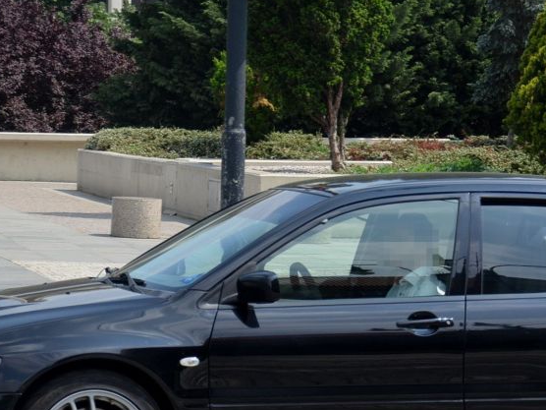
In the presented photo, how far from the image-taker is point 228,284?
6685mm

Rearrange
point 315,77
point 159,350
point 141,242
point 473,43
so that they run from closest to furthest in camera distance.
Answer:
point 159,350 < point 141,242 < point 315,77 < point 473,43

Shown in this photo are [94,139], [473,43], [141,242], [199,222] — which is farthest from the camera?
[473,43]

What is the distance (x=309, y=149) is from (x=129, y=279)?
24.5 meters

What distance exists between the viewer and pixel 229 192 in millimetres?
10742

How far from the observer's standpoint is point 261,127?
1206 inches

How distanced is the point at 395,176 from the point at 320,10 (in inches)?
683

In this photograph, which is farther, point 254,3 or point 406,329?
point 254,3

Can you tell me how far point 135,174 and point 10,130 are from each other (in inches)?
503

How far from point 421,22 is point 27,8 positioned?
10.7 m

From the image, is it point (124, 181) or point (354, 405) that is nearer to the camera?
point (354, 405)

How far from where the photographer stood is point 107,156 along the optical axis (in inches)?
1187

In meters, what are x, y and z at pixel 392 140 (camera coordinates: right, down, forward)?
(2.66, -1.44, 34.62)

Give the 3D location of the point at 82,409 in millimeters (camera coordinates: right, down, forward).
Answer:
(-797, 856, 6479)

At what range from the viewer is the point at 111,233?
830 inches

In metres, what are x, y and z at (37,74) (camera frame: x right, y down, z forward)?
(-6.19, -3.43, 41.04)

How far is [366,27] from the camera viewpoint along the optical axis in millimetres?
24664

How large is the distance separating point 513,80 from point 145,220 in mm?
19469

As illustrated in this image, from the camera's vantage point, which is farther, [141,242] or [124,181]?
[124,181]

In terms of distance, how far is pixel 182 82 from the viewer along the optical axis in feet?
133

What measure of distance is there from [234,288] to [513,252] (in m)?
1.28

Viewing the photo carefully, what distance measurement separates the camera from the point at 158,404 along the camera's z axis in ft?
21.6

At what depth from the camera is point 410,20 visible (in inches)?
1560
